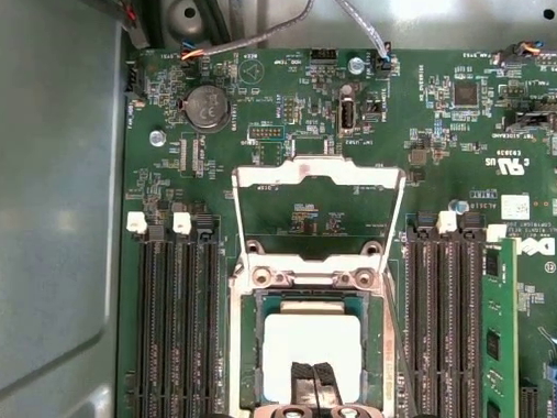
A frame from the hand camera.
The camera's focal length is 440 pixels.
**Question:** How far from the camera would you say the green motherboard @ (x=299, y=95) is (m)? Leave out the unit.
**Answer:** 0.206

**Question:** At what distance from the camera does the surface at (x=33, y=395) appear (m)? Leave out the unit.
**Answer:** 0.146

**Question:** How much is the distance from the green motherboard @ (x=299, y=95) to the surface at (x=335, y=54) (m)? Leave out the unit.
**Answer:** 0.025

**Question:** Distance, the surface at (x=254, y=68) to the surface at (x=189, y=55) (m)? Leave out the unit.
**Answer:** 0.033

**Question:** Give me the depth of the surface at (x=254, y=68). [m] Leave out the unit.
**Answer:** 0.208

